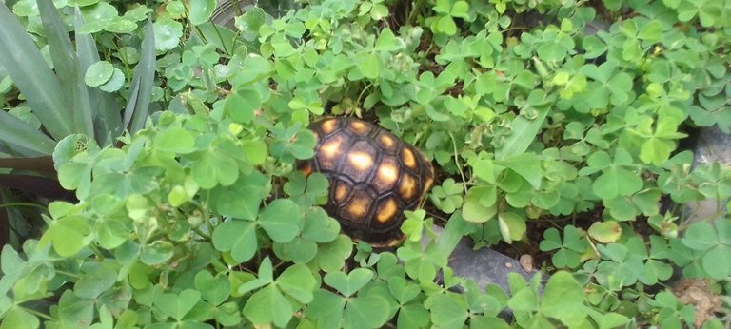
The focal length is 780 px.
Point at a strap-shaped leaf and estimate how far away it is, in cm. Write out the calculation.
Location: (96, 95)
Edge pixels: (76, 8), (111, 142)
Apparent span = √((111 - 76)² + (142 - 8)²) = 138 px
Physical span ≈ 12.4 cm
Distance from the camera = focal length × physical span / apparent span = 780 × 12.4 / 138 = 70.1 cm
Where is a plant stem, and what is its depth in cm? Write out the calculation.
Location: (458, 162)
Edge pixels: (450, 131), (466, 193)
Apparent span = √((466 - 450)² + (193 - 131)²) = 64 px
Physical span ≈ 5.1 cm
Distance from the camera = focal length × physical span / apparent span = 780 × 5.1 / 64 = 62.2 cm
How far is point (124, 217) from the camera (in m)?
0.48
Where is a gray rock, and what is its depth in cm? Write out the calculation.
Location: (484, 264)
Edge pixels: (422, 242), (532, 277)
Apparent span = √((532 - 422)² + (277 - 242)²) = 115 px
Physical span ≈ 9.0 cm
Distance from the camera = focal length × physical span / apparent span = 780 × 9.0 / 115 = 61.0 cm
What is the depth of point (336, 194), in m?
0.62
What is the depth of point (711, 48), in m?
0.67
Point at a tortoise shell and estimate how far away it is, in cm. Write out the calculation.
Location: (368, 178)
Edge pixels: (326, 118), (403, 237)
Apparent span = √((403 - 326)² + (237 - 118)²) = 142 px
Physical span ≈ 11.3 cm
Distance from the camera = focal length × physical span / apparent span = 780 × 11.3 / 142 = 62.1 cm
